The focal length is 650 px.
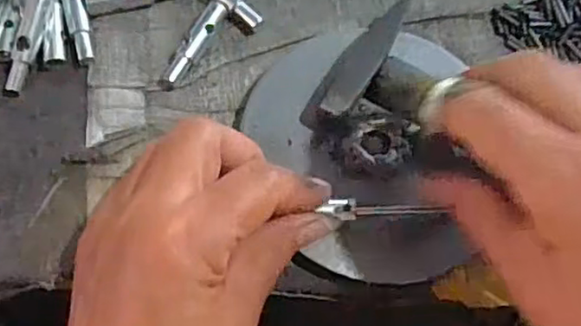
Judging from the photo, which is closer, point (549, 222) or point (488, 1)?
point (549, 222)

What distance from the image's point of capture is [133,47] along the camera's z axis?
33.2 centimetres

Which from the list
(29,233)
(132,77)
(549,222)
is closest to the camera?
(549,222)

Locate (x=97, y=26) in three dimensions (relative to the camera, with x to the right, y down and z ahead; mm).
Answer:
(-102, -72, 331)

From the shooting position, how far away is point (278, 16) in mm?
343

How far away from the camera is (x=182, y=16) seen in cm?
34.2

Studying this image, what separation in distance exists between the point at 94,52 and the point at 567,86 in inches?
8.68

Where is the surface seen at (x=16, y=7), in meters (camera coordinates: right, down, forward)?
(-0.143, -0.081, 0.322)

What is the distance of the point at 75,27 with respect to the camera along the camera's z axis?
0.326m

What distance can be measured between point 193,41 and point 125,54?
0.037 metres

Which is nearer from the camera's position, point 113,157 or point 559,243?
point 559,243

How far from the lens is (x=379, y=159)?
30.6 cm

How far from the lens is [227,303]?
247 millimetres

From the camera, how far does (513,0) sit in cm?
35.6

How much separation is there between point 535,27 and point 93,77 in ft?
0.764

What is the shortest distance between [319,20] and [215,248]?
159 millimetres

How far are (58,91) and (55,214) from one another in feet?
0.212

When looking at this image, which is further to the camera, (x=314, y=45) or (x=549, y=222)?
(x=314, y=45)

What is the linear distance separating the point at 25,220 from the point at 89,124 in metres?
0.055

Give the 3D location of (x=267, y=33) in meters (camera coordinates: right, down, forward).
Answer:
(-0.012, -0.069, 0.339)

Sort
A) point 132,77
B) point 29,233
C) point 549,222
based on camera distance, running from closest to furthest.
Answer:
point 549,222 < point 29,233 < point 132,77

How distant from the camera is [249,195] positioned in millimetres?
247

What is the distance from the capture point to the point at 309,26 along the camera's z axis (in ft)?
1.122
